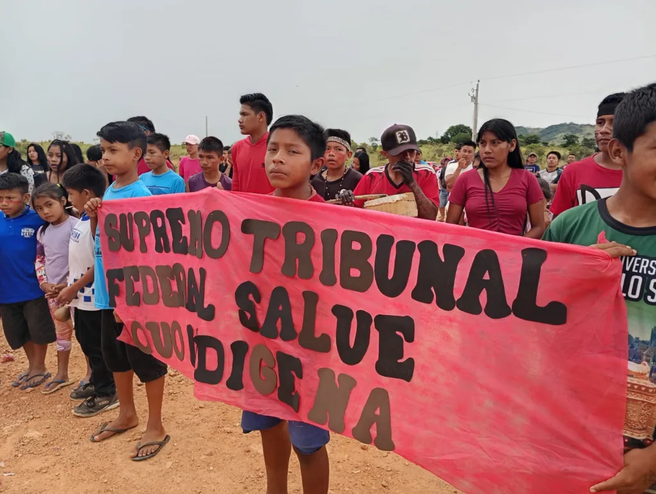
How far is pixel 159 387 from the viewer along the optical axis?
3270 mm

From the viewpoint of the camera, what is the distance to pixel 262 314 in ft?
7.43

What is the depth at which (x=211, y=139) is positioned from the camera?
5703 millimetres

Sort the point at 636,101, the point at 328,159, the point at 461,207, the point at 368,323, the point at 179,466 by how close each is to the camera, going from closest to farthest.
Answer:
the point at 636,101 < the point at 368,323 < the point at 179,466 < the point at 461,207 < the point at 328,159

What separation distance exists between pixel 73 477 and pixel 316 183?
318cm

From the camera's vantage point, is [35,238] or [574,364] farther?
[35,238]

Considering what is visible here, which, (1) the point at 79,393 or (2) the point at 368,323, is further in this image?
(1) the point at 79,393

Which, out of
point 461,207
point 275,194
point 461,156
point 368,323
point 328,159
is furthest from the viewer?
point 461,156

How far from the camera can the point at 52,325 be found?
430 centimetres

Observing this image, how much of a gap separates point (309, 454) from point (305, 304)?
0.77m

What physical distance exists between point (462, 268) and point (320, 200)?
3.09ft

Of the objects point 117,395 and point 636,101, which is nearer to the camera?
point 636,101

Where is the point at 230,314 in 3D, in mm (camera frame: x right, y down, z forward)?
(-541, 378, 2383)

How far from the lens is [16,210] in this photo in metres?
4.09

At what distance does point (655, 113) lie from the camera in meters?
1.42

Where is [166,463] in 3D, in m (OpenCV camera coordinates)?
(-1.18, 1.58, 3.11)

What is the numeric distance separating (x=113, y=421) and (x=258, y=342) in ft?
6.68

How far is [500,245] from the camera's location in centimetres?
172

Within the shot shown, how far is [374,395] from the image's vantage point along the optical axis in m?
1.95

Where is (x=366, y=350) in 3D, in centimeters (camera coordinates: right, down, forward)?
(18, 48, 197)

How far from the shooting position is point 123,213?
295cm

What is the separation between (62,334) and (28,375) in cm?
71

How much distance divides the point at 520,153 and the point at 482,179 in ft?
1.24
